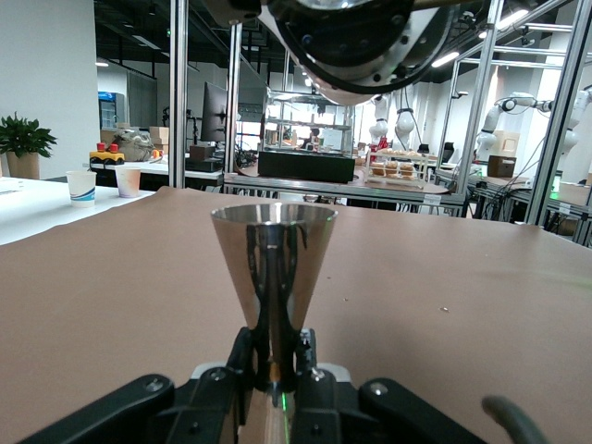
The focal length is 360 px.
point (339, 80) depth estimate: 259 millimeters
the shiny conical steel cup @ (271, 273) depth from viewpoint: 117 millimeters
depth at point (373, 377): 328 millimeters
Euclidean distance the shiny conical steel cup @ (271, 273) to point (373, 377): 257 millimeters
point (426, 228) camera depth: 955 millimeters
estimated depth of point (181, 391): 117 millimeters
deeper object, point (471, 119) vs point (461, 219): point (471, 119)
